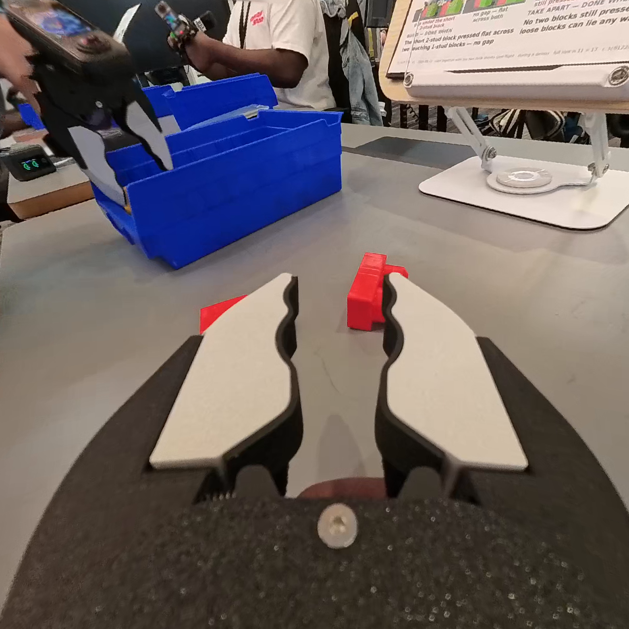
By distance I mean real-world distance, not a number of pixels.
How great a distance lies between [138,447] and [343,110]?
4.753ft

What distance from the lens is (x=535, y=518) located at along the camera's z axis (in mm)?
52

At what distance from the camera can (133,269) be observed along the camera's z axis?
406 mm

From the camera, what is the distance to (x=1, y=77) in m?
0.36

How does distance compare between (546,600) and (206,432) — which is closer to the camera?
(546,600)

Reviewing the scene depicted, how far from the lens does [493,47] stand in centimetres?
27.4

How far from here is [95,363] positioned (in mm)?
287

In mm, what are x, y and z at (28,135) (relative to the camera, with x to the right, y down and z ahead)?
(-1216, -773, 1480)

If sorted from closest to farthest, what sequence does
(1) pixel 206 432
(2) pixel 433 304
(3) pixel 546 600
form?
(3) pixel 546 600
(1) pixel 206 432
(2) pixel 433 304

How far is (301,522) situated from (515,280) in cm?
27.8

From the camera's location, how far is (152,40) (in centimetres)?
309.5

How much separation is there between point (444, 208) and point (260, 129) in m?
0.36

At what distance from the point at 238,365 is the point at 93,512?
1.47 inches

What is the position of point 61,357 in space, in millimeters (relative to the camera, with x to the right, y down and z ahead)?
(-215, 36, 303)

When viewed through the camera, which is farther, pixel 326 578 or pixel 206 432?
pixel 206 432

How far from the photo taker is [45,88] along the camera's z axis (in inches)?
12.66

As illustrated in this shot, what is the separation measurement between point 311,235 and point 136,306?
0.20 meters

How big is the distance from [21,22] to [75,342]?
27.4cm

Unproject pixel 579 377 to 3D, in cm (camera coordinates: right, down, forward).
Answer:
(16.2, 3.8, 18.5)

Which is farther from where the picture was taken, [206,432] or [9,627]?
[206,432]

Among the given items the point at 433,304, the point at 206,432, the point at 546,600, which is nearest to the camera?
the point at 546,600

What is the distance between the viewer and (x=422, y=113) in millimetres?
2755

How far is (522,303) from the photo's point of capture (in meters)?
0.24
